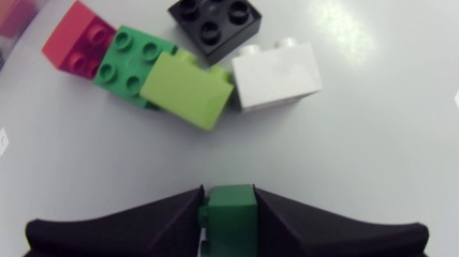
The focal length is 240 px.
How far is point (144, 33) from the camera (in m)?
0.101
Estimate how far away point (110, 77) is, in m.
0.097
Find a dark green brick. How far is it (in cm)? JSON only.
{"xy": [232, 239], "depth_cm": 9.0}
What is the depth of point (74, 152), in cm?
12.3
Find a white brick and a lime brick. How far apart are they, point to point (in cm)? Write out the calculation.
White brick: pixel (277, 76), depth ≈ 8.7 cm
Lime brick: pixel (189, 88), depth ≈ 8.8 cm
Difference across the image ≈ 3.3 cm
Depth difference = 8.8 - 8.7 = 0.1 cm
Distance = √(difference across the image² + depth difference²) = √(3.3² + 0.1²) = 3.3 cm
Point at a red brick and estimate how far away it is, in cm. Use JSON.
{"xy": [78, 38], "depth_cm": 9.0}
